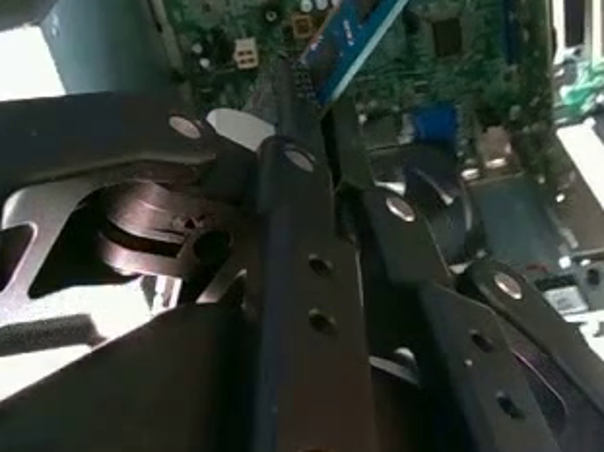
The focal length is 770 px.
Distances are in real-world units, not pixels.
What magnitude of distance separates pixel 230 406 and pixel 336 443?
0.041 feet

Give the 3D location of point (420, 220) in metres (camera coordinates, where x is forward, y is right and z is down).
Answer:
(0.129, 0.019, -0.001)

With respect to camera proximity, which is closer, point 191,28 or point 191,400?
point 191,400

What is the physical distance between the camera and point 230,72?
0.39 meters

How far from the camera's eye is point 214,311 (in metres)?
0.09

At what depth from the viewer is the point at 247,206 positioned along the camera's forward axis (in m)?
0.11

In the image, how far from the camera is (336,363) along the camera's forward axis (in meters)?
0.08

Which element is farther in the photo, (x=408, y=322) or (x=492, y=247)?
(x=492, y=247)

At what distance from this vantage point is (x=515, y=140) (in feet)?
1.28

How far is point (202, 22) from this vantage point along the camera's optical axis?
0.37 metres

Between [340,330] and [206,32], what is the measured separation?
312 millimetres

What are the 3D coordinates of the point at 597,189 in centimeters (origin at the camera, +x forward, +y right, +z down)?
(36.0, 13.4, -1.7)

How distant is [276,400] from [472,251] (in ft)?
0.77

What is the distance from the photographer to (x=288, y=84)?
0.16m

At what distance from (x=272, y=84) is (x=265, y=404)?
9.6cm

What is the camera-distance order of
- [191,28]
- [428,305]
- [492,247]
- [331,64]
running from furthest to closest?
[191,28] → [492,247] → [331,64] → [428,305]

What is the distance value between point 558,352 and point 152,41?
30.1cm

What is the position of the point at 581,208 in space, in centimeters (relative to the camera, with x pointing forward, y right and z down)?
(34.7, 12.2, -0.8)

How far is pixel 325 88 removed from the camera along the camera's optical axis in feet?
0.53

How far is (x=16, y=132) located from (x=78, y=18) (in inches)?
7.38

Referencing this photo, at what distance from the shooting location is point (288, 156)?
124 millimetres

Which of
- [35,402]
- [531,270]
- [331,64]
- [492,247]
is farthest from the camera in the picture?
[492,247]

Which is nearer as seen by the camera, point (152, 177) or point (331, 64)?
point (152, 177)
